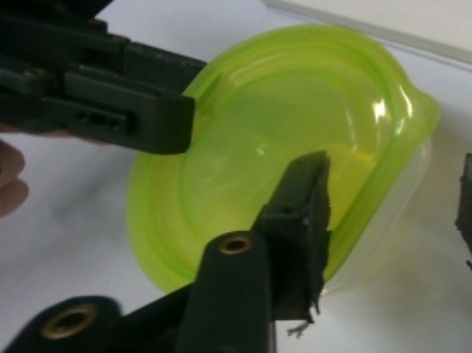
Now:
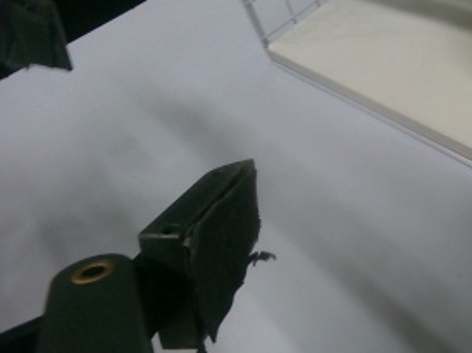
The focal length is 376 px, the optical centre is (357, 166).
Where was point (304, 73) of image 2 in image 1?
[298, 10]
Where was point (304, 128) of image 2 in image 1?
hidden
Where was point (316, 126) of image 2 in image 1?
hidden
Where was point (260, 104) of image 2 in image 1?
hidden
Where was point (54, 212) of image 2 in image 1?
[100, 173]
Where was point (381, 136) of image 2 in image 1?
hidden
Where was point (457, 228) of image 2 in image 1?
[455, 124]
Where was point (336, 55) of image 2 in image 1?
out of view
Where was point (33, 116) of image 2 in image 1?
hidden
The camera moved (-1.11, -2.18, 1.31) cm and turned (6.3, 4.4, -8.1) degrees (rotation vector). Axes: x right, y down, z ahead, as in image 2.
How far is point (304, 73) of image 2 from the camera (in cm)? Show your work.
Same point in image 1: (298, 10)
Lens distortion: small
Corrected for the turn = (298, 10) rotated by (-6.3, -4.4, 8.1) degrees = (290, 46)
Parallax in y = 46 − 73 = -27 px
Pixels from centre = 46 − 166 = -120 px
Depth = (focal length × move down − pixels from centre × move ahead) ÷ parallax = (376 × (-2.18) − (-120) × 1.31) ÷ (-27) = (-819.68 − (-157.2)) ÷ (-27) = -662.48 ÷ (-27) = 24.5 cm
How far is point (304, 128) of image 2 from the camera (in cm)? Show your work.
Same point in image 1: hidden, so can't triangulate
Estimated depth ≈ 22.4 cm
